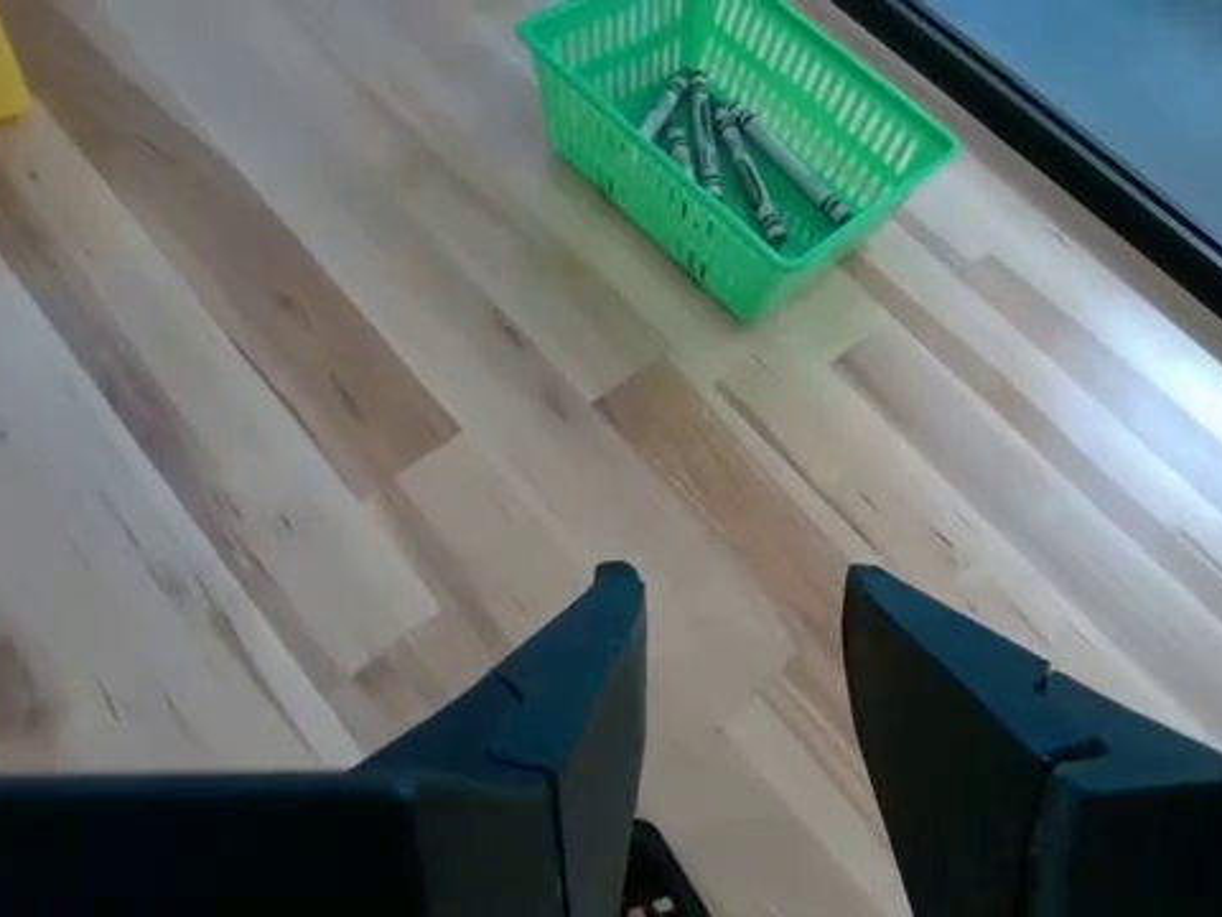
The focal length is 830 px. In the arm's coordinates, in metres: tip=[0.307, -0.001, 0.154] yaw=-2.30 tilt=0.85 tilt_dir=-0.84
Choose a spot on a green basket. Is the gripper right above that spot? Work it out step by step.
Green basket: at (737, 128)
Where the gripper would land: (642, 769)
Error right in the picture: about 0.036 m
Error up in the picture: about 0.282 m
Picture right, in the arm's axes = (cos(yaw), sin(yaw)) = (cos(-2.30), sin(-2.30)) = (-0.666, -0.746)
Picture up, in the arm's axes = (-sin(yaw), cos(yaw)) = (0.746, -0.666)
Move = error right * picture right + error up * picture up = 0.036 * (-0.666, -0.746) + 0.282 * (0.746, -0.666) = (0.186, -0.215) m
New position = tip + move = (0.307, -0.001) + (0.186, -0.215) = (0.493, -0.216) m
Length of the move = sqrt(0.186^2 + (-0.215)^2) = 0.284 m
Lined up (within 0.02 m)? 0.284 >= 0.02, so no
